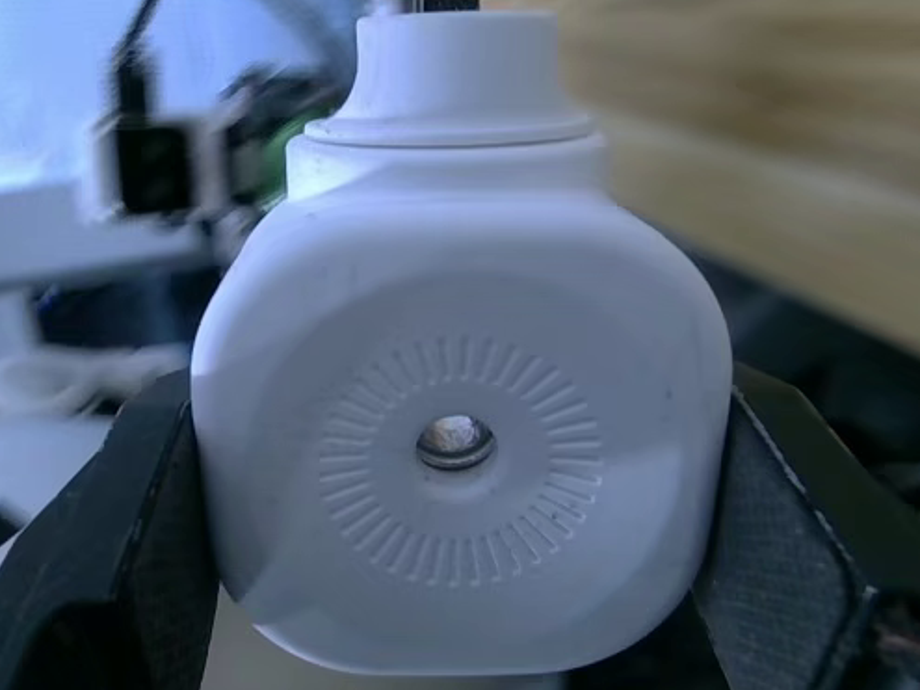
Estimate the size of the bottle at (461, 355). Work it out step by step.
True size ~ 7.2 cm
Edge pixels: (461, 13), (461, 674)
Size in pixels = 674 - 13 = 661 px
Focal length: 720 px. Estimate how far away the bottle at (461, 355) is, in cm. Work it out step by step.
Depth = focal length * true size / size in pixels = 720 * 7.2 / 661 = 7.8 cm
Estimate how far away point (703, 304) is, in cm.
7.2
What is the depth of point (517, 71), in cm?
7.2
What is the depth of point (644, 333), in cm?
7.2
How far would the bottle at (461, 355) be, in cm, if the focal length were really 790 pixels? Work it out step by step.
Depth = focal length * true size / size in pixels = 790 * 7.2 / 661 = 8.6 cm
